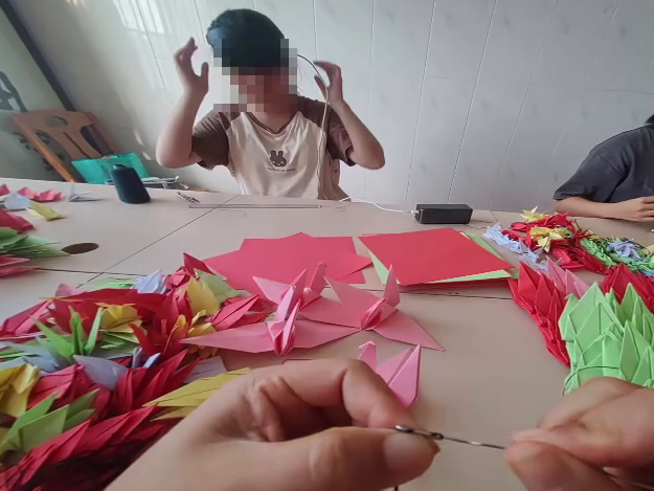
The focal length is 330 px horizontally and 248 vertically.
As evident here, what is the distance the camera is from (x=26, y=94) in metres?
1.79

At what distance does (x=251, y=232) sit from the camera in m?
0.75

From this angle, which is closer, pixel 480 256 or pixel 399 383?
pixel 399 383

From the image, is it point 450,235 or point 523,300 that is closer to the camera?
point 523,300

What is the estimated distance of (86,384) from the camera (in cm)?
33.9

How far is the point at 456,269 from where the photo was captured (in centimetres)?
52.8

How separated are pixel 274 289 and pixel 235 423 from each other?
0.38m

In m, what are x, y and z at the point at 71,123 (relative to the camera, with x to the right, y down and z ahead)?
(-1.195, -0.757, 1.948)

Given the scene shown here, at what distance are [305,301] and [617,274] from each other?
492mm

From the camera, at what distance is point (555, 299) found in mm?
399

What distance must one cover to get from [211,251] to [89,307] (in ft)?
0.87

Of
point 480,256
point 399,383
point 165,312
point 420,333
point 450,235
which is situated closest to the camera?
point 399,383

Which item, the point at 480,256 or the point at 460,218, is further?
the point at 460,218

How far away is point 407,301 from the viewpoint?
1.491 ft

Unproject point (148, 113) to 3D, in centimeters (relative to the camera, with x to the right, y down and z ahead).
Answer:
(-94.8, -94.8, 215.5)

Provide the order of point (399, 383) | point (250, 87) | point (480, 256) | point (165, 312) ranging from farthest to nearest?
point (250, 87) → point (480, 256) → point (165, 312) → point (399, 383)

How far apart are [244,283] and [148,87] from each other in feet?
7.13

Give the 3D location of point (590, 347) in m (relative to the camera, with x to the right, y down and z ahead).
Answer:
(0.292, 0.150, 0.306)

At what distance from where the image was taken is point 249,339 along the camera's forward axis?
379 mm

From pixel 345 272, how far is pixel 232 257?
0.699 ft

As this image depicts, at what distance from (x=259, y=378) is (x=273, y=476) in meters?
0.04

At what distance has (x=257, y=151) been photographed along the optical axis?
112.1 centimetres

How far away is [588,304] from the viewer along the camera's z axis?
13.65 inches
